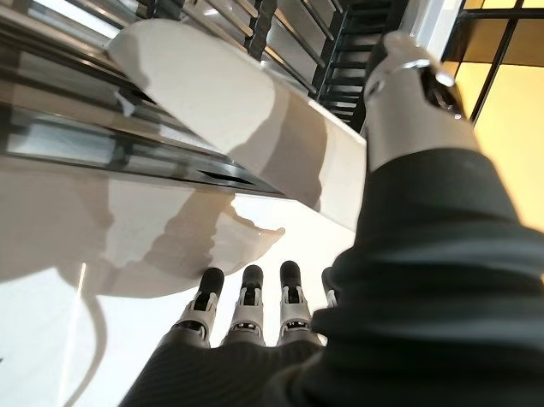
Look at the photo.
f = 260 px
### I'm wondering how far the surface at (x=385, y=20) is from the surface at (x=285, y=17).
[A] 54.8 cm
[B] 26.2 cm
[C] 12.5 cm
[C] 12.5 cm

### Estimate the true distance between the surface at (x=451, y=35) and the surface at (x=363, y=20).
[A] 16.8 cm
[B] 108.0 cm
[C] 31.3 cm
[D] 58.1 cm
[A] 16.8 cm

### Compute the depth of the surface at (x=285, y=17) in camera coordinates.
[A] 155.7 cm
[B] 85.9 cm
[C] 26.2 cm
[D] 47.4 cm
[C] 26.2 cm

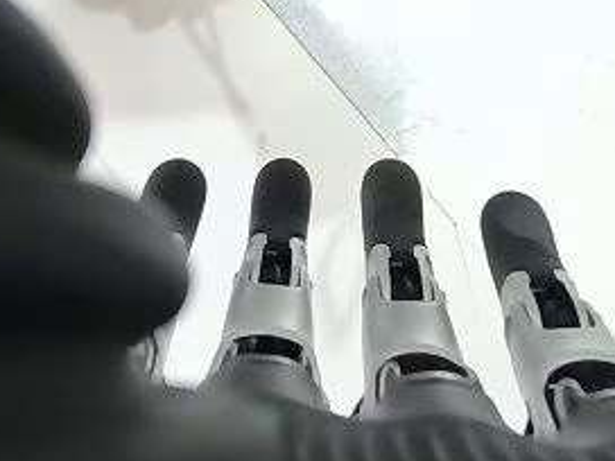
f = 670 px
### I'm wondering how far the surface at (x=475, y=157) is from the surface at (x=435, y=59).
[A] 11.2 cm
[B] 24.7 cm
[C] 54.3 cm
[A] 11.2 cm

### Estimate the true distance between the surface at (x=609, y=274) and the surface at (x=505, y=44).
[A] 50.3 cm
[B] 15.9 cm
[C] 28.2 cm
[C] 28.2 cm

### Compute the depth of the surface at (x=527, y=23) in camera coordinates.
[A] 36.9 cm
[B] 62.7 cm
[B] 62.7 cm

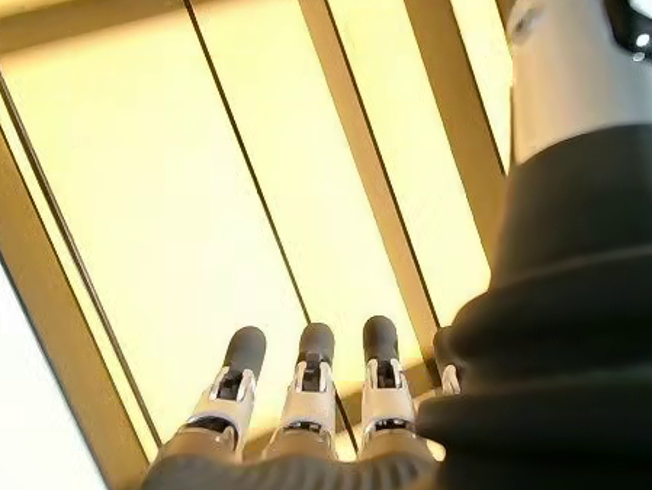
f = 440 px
### I'm wondering how far the surface at (x=23, y=263) is from the surface at (x=29, y=287).
[A] 4.1 cm
[B] 2.8 cm
[B] 2.8 cm

### Estimate the true distance between the surface at (x=79, y=387) and the surface at (x=6, y=259).
[A] 17.5 cm
[B] 5.1 cm
[C] 2.8 cm
[D] 9.5 cm
[A] 17.5 cm

### Compute the depth of the surface at (x=6, y=259) in camera coordinates.
[A] 50.2 cm
[B] 30.3 cm
[A] 50.2 cm

